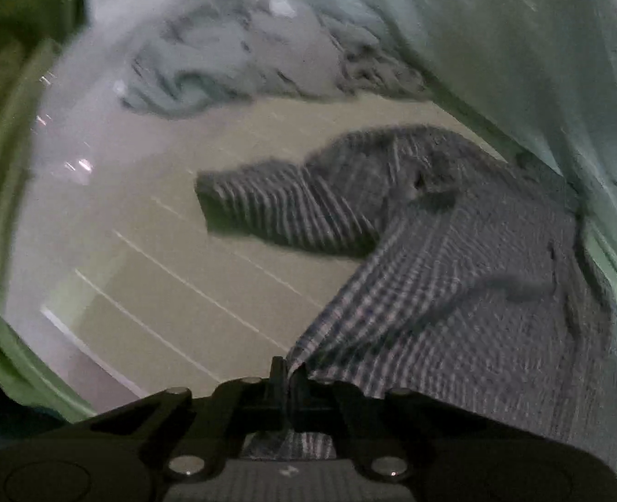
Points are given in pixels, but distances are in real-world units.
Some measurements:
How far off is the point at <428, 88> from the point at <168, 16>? Just about 432 mm.
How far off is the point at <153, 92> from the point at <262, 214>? Just about 215 mm.
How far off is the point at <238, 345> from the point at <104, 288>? Just about 115 mm.
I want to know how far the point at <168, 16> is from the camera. Maybe 388 mm.
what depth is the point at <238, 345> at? I'd estimate 242 mm.
